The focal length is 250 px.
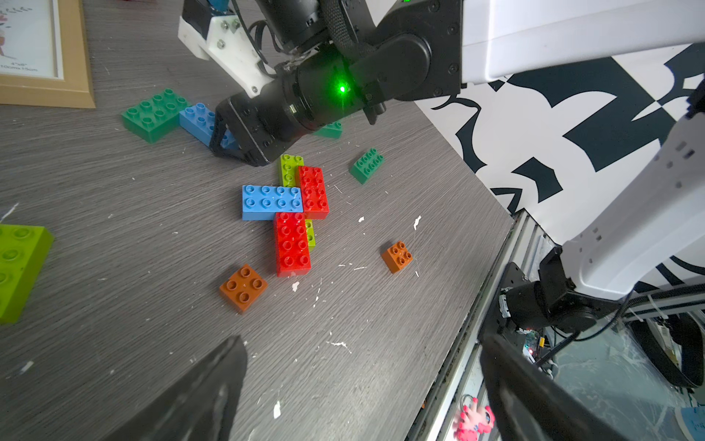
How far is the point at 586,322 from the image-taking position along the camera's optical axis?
0.324 meters

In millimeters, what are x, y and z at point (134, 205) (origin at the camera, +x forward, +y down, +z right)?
(245, -6, -224)

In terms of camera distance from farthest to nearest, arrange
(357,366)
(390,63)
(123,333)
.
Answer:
(357,366) → (123,333) → (390,63)

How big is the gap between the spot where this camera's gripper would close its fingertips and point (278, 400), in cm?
18.8

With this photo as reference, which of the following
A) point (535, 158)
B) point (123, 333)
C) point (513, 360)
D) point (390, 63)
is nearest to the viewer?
point (513, 360)

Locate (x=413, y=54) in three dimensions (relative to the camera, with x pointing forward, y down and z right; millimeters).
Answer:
(164, -98, 36)

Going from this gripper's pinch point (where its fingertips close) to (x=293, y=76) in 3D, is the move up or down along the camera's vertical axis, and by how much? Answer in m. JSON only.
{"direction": "up", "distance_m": 0.161}

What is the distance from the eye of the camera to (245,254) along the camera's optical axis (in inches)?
10.75

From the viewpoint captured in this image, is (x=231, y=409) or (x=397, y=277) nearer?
(x=231, y=409)

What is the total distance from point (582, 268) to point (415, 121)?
436mm

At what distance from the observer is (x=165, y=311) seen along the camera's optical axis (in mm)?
218

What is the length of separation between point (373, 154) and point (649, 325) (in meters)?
0.793

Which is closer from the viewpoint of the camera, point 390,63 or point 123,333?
point 390,63

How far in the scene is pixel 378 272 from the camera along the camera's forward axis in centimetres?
34.7

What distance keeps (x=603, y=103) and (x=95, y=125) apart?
800mm

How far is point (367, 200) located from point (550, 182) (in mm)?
486

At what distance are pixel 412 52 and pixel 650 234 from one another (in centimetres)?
28.9

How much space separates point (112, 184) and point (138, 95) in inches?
4.88

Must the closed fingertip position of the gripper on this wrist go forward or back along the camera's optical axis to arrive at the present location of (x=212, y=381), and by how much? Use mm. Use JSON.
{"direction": "back", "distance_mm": 17}

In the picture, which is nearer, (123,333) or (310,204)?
(123,333)

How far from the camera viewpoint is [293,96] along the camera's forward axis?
220mm

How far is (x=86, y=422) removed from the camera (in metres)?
0.171

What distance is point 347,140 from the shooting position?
45.0 cm

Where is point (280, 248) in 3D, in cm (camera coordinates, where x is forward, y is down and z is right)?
(25.6, 3.6, -8.1)

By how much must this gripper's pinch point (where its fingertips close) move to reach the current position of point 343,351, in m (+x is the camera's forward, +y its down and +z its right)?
(0.179, 0.095, -0.017)

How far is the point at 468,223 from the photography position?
50.8 cm

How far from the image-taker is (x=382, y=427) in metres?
0.258
